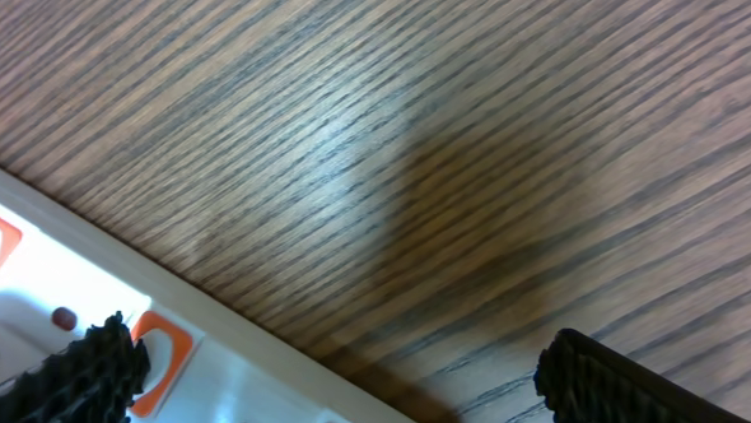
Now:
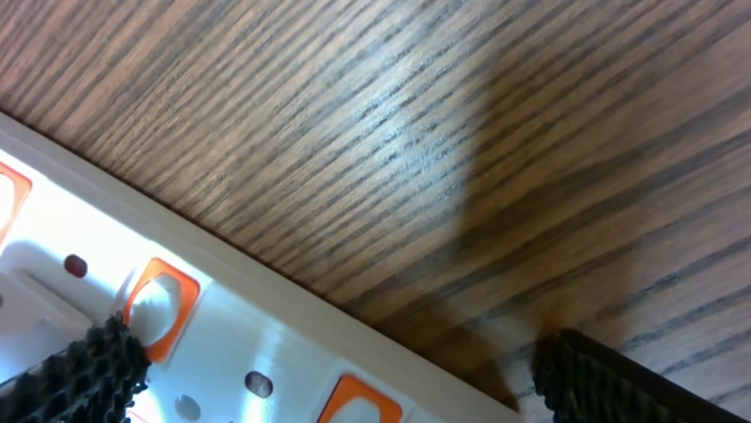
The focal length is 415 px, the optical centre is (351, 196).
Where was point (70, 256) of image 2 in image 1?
[59, 309]
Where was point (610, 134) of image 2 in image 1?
[549, 218]
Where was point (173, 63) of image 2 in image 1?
[177, 128]
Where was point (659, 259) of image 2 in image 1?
[587, 319]
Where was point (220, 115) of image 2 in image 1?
[218, 179]
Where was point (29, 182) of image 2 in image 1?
[19, 233]
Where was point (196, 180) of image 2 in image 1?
[187, 237]
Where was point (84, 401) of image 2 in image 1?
on the gripper
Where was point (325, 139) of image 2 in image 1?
[315, 208]
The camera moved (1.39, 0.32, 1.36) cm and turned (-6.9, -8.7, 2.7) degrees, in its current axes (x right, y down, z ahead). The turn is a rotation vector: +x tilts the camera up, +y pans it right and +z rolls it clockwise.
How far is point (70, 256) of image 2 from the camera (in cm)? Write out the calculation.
In image 1: (59, 309)
Lens distortion: small
Corrected for the turn = (59, 309) rotated by (6.9, 8.7, -2.7) degrees = (154, 260)
Shift in x = 154 - 70 = 84 px
Pixels from centre = 154 - 351 = -197 px
Depth = (focal length * move right - pixels from centre * move ahead) / shift = (415 * 1.39 - (-197) * 1.36) / 84 = (576.85 - (-267.92)) / 84 = 844.77 / 84 = 10.1 cm
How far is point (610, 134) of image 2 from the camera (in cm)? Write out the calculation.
In image 1: (549, 218)
Lens distortion: small
Corrected for the turn = (549, 218) rotated by (6.9, 8.7, -2.7) degrees = (633, 156)
Shift in x = 633 - 610 = 23 px
Pixels from centre = 633 - 351 = 282 px
Depth = (focal length * move right - pixels from centre * move ahead) / shift = (415 * 1.39 - 282 * 1.36) / 23 = (576.85 - 383.52) / 23 = 193.33 / 23 = 8.4 cm
